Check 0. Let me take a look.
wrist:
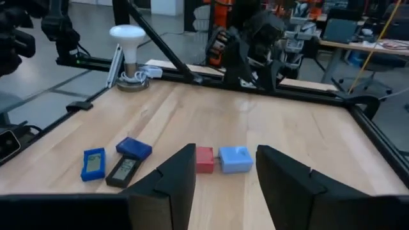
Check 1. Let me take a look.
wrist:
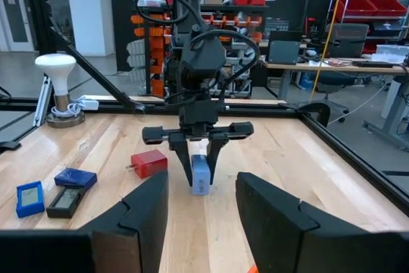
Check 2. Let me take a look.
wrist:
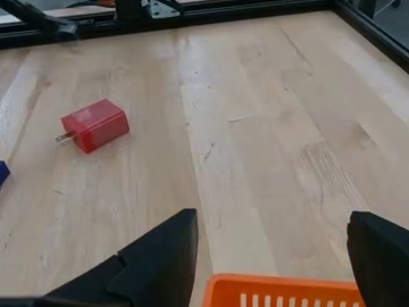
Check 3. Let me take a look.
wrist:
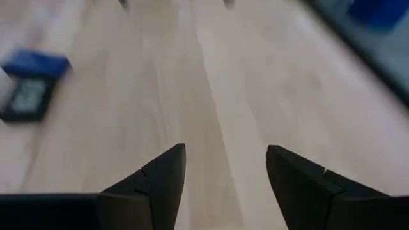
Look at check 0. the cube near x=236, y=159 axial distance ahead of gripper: 0.229 meters
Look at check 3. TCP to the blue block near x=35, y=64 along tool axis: 0.157 meters
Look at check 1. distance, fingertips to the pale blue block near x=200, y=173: 0.281 meters
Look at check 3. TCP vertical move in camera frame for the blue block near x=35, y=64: Up
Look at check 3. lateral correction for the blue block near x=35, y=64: Left
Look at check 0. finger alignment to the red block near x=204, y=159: Left 0.013 meters / down 0.146 meters
